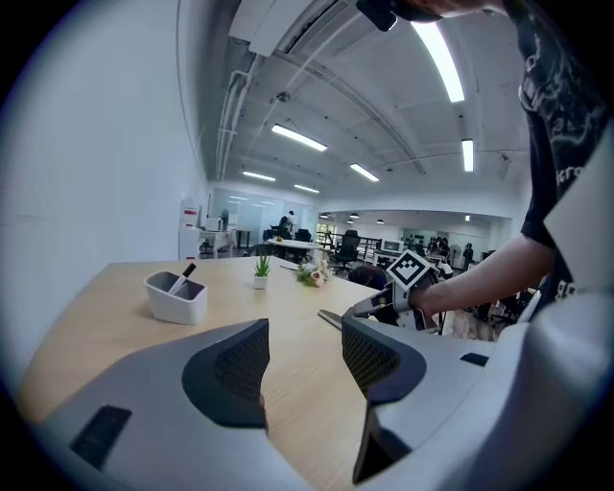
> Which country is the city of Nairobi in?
Kenya
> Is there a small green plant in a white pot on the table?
Yes, there is
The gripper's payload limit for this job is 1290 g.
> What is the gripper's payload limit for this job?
The payload limit is 1290 g.
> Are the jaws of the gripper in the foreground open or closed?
Open
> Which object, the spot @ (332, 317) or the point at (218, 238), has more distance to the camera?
the point at (218, 238)
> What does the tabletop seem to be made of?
The tabletop seems to be made of light-coloured wood or a wood-look laminate.
